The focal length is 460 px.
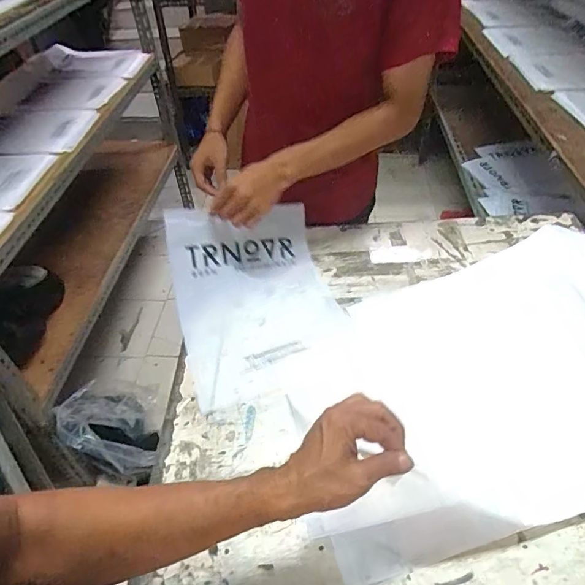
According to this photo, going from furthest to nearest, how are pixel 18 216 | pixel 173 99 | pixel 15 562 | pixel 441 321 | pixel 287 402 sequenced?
pixel 173 99, pixel 18 216, pixel 441 321, pixel 287 402, pixel 15 562

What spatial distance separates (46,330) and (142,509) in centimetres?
104.8

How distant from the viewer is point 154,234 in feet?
7.310

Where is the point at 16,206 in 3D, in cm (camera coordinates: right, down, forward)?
(-63.6, -19.9, 105.3)

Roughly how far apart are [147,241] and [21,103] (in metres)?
0.795

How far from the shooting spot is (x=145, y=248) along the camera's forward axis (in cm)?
204.3

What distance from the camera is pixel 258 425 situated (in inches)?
23.88

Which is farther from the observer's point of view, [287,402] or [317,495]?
[287,402]

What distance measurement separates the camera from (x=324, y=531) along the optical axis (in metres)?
0.505

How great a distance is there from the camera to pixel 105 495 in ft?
1.233

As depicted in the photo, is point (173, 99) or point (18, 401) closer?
point (18, 401)

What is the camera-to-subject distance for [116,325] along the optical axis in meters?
1.796

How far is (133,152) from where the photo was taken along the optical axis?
1988 millimetres

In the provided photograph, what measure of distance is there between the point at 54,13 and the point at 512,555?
1.414m

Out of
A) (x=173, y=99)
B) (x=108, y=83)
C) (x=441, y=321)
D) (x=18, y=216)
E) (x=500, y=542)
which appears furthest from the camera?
(x=173, y=99)

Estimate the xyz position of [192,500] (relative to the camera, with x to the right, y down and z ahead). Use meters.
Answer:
(-0.084, 0.174, 0.383)

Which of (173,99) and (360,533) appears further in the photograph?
(173,99)

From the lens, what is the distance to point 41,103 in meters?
1.397

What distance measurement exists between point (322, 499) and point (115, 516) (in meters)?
0.169

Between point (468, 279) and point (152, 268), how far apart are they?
147.6 cm

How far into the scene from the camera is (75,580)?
1.148 feet

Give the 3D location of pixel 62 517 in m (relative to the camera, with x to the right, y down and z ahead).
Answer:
(-0.178, 0.174, 0.353)

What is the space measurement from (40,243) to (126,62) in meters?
0.716
